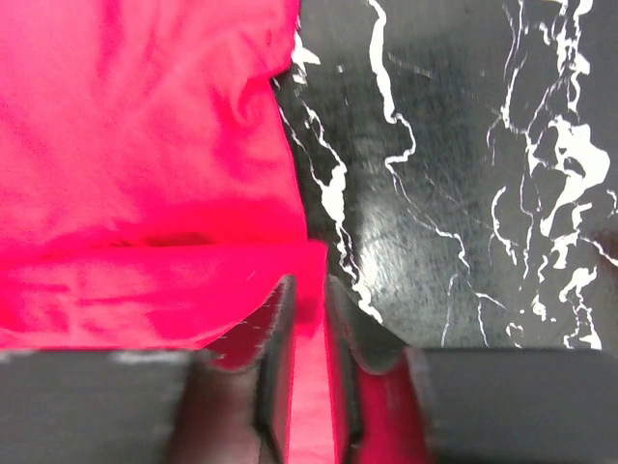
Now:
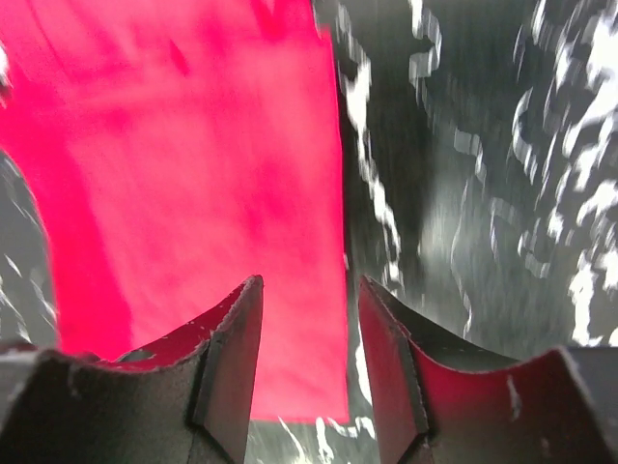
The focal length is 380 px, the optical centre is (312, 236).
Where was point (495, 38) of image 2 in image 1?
[467, 137]
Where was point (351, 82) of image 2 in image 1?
[326, 184]
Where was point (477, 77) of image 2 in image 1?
[453, 175]
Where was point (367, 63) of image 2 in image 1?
[342, 164]
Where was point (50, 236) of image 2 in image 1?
out of view
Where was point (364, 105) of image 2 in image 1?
[342, 207]
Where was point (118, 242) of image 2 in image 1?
hidden
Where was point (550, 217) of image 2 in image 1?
[533, 305]
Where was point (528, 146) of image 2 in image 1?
[507, 239]
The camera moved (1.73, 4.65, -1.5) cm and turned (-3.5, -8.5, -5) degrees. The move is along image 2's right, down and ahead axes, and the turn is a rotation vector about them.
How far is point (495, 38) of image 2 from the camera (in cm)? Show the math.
Same point in image 1: (467, 137)
Lens distortion: small
Without the rotation = (467, 137) rotated by (3.5, 8.5, 5) degrees = (551, 121)
Shift in y = 121 - 38 = 83 px
Pixels from centre = 121 - 236 = -115 px
Depth = (focal length * move down - pixels from centre * move ahead) / shift = (380 * 4.65 - (-115) * (-1.5)) / 83 = (1767 - 172.5) / 83 = 1594.5 / 83 = 19.2 cm
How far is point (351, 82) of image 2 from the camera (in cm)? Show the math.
Same point in image 1: (326, 184)
Lens distortion: small
Without the rotation = (326, 184) rotated by (3.5, 8.5, 5) degrees = (389, 163)
Shift in y = 163 - 82 = 81 px
Pixels from centre = 163 - 236 = -73 px
Depth = (focal length * move down - pixels from centre * move ahead) / shift = (380 * 4.65 - (-73) * (-1.5)) / 81 = (1767 - 109.5) / 81 = 1657.5 / 81 = 20.5 cm
